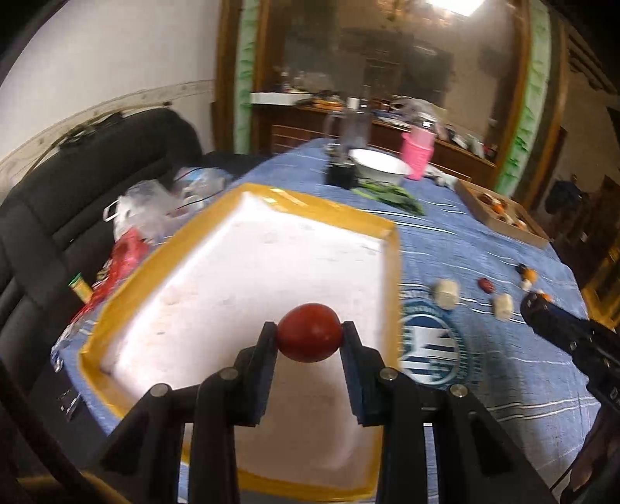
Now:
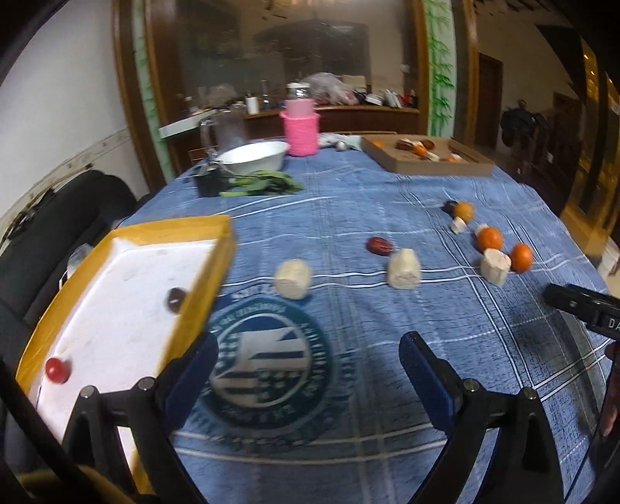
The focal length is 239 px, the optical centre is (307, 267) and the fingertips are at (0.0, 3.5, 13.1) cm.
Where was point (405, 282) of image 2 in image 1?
[504, 316]
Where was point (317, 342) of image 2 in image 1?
[461, 343]
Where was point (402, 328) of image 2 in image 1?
[500, 345]
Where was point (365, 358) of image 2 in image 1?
[486, 359]
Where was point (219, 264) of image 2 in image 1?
[395, 264]
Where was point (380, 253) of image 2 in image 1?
[486, 291]
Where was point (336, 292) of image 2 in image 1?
[468, 312]
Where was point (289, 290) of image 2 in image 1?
[445, 301]
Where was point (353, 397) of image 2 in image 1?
[481, 382]
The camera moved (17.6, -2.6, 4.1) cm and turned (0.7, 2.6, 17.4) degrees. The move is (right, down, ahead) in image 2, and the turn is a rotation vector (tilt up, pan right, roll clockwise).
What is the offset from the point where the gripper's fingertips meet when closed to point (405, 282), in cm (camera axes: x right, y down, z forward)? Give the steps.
Same point in image 1: (504, 316)
Lens distortion: too large to triangulate
Depth ≈ 21.1 cm
Right of the camera ≈ 9.2 cm
Down from the camera ≈ 1.4 cm
Offset = (right, down, depth) - fingertips = (9.2, 1.4, 21.1) - (0.0, 3.5, 13.1) = (9.2, -2.1, 8.0) cm
Would the fingertips close on that exact spot? no
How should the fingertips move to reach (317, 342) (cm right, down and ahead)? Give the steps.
Same point in image 1: (461, 343)
Lens distortion: too large to triangulate
Depth ≈ 18.6 cm
Right of the camera ≈ 0.8 cm
Down from the camera ≈ 6.1 cm
Offset = (right, down, depth) - fingertips = (0.8, 6.1, 18.6) - (0.0, 3.5, 13.1) = (0.8, 2.6, 5.5) cm
Would the fingertips close on that exact spot? no
